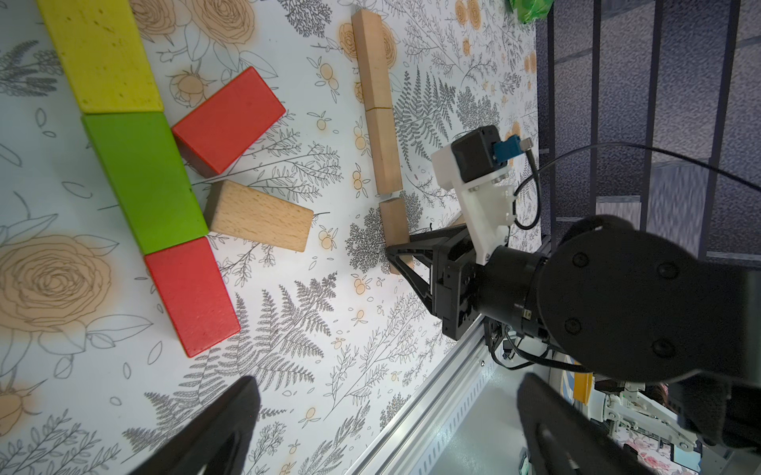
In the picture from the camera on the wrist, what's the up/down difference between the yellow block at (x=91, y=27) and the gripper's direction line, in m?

up 0.111

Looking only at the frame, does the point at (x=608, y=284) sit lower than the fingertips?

no

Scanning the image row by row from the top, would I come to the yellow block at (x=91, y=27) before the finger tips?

yes

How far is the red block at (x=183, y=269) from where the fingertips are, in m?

0.120

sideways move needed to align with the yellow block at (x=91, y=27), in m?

left 0.124

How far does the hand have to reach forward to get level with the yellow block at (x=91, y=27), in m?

0.075

